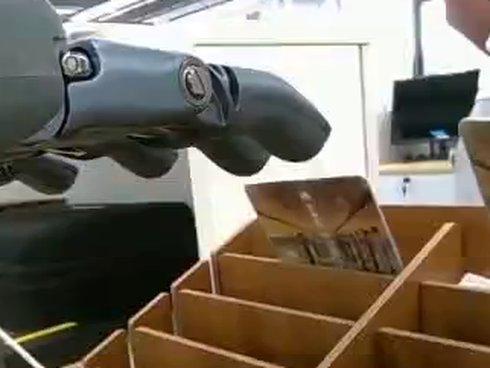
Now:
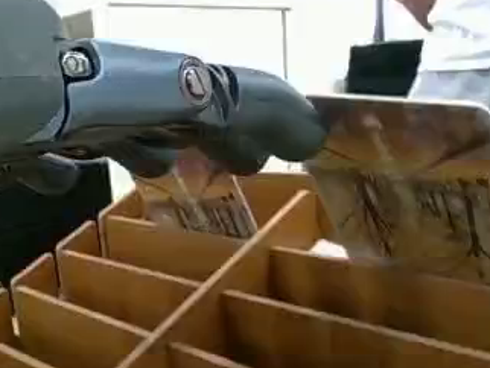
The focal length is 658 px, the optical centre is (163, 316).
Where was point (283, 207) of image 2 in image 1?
[431, 240]
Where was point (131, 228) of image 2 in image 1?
[253, 266]
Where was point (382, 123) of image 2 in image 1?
out of view
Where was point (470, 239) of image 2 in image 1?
out of view
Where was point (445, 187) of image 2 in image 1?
out of view
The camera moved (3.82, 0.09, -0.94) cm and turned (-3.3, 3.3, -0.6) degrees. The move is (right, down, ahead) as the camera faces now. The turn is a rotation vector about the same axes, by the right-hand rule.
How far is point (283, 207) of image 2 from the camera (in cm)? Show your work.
Match in image 1: (431, 240)
Lens distortion: small
Without the rotation = (431, 240) rotated by (3.3, -3.3, 0.6) degrees = (391, 206)
Parallax in x = 391 - 283 = 108 px
Pixels from centre = 391 - 163 = 228 px
Depth = (focal length × move right - pixels from centre × move ahead) / parallax = (658 × 3.82 - 228 × (-0.94)) / 108 = (2513.56 - (-214.32)) / 108 = 2727.88 / 108 = 25.3 cm
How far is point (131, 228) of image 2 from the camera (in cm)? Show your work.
Match in image 1: (253, 266)
Lens distortion: small
Without the rotation = (253, 266) rotated by (3.3, -3.3, 0.6) degrees = (216, 229)
Parallax in x = 216 - 131 = 85 px
Pixels from centre = 216 - 163 = 53 px
Depth = (focal length × move right - pixels from centre × move ahead) / parallax = (658 × 3.82 - 53 × (-0.94)) / 85 = (2513.56 - (-49.82)) / 85 = 2563.38 / 85 = 30.2 cm
